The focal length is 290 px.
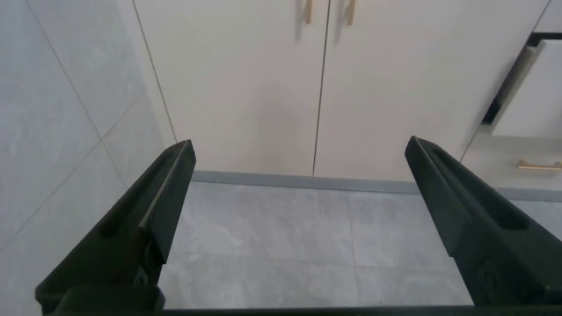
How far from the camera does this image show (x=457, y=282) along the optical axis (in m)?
0.760

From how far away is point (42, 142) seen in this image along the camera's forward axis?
412mm

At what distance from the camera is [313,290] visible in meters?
0.747

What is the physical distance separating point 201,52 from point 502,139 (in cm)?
79.5

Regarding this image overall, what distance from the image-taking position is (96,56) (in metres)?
0.517

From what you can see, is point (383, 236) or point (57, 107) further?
point (383, 236)

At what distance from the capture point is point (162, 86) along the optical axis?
0.702 metres

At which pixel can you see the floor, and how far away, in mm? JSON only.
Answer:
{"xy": [290, 237], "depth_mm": 866}

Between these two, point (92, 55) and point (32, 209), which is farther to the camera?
point (92, 55)

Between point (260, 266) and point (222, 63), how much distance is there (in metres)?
0.541

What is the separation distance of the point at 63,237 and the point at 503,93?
3.077 feet

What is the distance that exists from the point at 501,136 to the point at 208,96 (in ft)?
2.524

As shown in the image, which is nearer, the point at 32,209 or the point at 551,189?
the point at 32,209

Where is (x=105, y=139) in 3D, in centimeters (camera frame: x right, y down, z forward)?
(-34.1, -3.6, 55.2)

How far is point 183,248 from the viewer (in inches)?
32.47

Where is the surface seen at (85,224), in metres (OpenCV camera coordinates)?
(-0.352, 0.120, 0.510)

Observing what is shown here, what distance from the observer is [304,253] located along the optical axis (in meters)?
0.825

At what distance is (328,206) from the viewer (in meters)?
0.950
